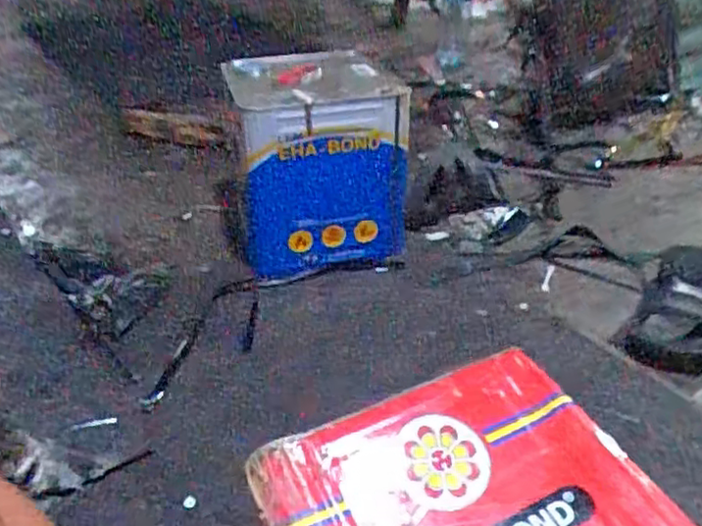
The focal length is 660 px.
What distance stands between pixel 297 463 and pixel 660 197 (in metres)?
0.97

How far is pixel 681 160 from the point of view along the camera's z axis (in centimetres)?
126.9

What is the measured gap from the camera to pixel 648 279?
95.6 cm

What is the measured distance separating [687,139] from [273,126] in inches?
33.83

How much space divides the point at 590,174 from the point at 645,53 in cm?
44.0

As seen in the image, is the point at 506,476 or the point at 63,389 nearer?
the point at 506,476

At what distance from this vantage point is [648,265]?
97.7cm

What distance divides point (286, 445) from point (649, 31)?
4.634 feet

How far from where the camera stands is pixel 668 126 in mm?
1341

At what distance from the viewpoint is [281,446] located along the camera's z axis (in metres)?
0.45

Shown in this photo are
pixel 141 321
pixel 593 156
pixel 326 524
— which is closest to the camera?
pixel 326 524

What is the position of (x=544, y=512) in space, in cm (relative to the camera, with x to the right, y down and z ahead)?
(12.5, 16.1, 42.6)

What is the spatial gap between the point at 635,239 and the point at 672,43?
0.64m

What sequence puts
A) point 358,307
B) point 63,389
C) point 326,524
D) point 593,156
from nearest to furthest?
point 326,524 < point 63,389 < point 358,307 < point 593,156

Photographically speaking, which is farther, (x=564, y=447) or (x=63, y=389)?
(x=63, y=389)

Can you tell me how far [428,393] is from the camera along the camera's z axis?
0.48 m

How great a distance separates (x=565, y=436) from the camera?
0.46m

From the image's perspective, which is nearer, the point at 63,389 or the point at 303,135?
the point at 63,389

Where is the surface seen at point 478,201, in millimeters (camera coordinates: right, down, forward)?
(222, -106, 1147)

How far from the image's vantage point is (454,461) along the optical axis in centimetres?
45.2

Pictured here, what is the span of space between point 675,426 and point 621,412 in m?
0.06

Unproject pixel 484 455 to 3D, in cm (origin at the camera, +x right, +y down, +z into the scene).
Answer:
(9.3, 13.4, 45.8)

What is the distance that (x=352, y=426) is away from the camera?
0.47 metres
